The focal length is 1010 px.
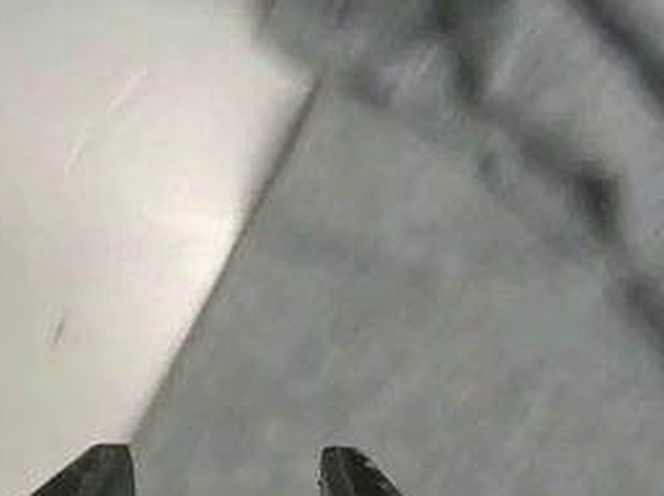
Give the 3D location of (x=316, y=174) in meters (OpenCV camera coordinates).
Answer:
(-0.004, -0.017, 0.250)

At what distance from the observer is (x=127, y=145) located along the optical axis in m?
0.24

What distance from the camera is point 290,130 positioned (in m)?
0.25

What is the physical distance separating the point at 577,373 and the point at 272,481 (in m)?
0.08

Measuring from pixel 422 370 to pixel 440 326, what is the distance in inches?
0.47

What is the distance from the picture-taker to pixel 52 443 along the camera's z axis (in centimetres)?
22.1

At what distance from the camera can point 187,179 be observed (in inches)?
9.45

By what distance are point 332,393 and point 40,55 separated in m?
0.10

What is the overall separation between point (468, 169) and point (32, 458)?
0.13m

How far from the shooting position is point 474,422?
0.822 ft

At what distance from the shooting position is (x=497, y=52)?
10.58 inches

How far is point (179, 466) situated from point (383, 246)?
0.240ft

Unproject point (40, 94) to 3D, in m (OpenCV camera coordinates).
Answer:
(-0.068, -0.035, 0.233)

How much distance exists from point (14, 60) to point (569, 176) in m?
0.14

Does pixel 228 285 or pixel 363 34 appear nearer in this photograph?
pixel 228 285

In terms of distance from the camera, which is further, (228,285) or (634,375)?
(634,375)

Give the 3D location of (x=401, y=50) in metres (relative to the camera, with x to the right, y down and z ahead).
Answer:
(0.017, -0.049, 0.261)

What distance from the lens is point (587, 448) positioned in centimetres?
25.8

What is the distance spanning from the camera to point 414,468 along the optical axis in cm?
24.4

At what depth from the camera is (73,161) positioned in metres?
0.23
